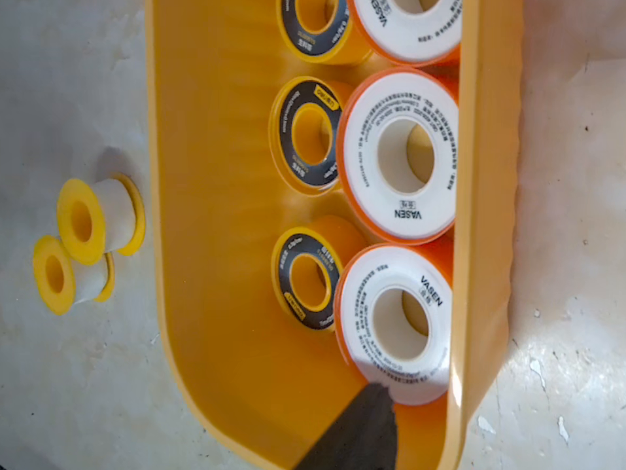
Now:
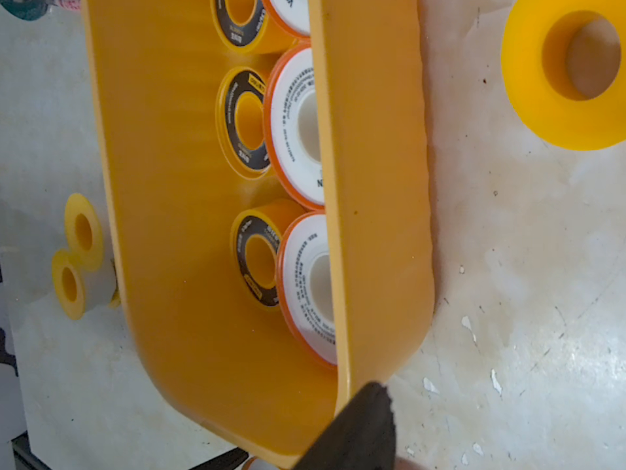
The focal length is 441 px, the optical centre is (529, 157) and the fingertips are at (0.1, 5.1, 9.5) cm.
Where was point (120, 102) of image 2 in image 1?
[177, 104]
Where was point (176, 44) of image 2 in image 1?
[236, 43]
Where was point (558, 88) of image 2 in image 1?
out of view
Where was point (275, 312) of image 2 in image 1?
[324, 337]
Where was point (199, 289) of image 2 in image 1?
[235, 301]
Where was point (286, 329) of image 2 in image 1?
[338, 357]
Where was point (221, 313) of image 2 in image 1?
[258, 329]
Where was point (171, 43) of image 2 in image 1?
[233, 42]
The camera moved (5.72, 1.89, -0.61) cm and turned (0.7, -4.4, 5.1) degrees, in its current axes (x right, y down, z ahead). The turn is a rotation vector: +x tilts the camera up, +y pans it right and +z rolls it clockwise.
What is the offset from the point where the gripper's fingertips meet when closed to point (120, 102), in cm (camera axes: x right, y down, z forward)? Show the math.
Match in image 1: (177, 104)
Lens distortion: small
With the camera's turn undone = (177, 104) rotated by (-0.7, 4.4, -5.1) degrees = (227, 140)
Disparity in x = 227 - 120 = 107 px
Pixels from centre = 227 - 529 = -302 px
Depth = (focal length * move right - pixels from centre * move ahead) / disparity = (441 * 5.72 - (-302) * (-0.61)) / 107 = (2522.52 - 184.22) / 107 = 2338.3 / 107 = 21.9 cm
Right of the camera ≈ -20.4 cm
Down from the camera ≈ -2.5 cm
Offset = (right, down, depth) - fingertips = (-20.4, -2.5, 21.9) - (0.1, 5.1, 9.5) = (-20.5, -7.6, 12.4) cm
Between the fingers? no
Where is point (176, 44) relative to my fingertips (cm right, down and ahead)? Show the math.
Match in image 1: (236, 43)
Lens distortion: small
With the camera's turn undone = (236, 43) rotated by (-0.7, 4.4, -5.1) degrees = (275, 78)
Disparity in x = 275 - 176 = 99 px
Pixels from centre = 275 - 529 = -254 px
Depth = (focal length * move right - pixels from centre * move ahead) / disparity = (441 * 5.72 - (-254) * (-0.61)) / 99 = (2522.52 - 154.94) / 99 = 2367.58 / 99 = 23.9 cm
Right of the camera ≈ -19.2 cm
Down from the camera ≈ -5.6 cm
Offset = (right, down, depth) - fingertips = (-19.2, -5.6, 23.9) - (0.1, 5.1, 9.5) = (-19.3, -10.7, 14.4) cm
Between the fingers? no
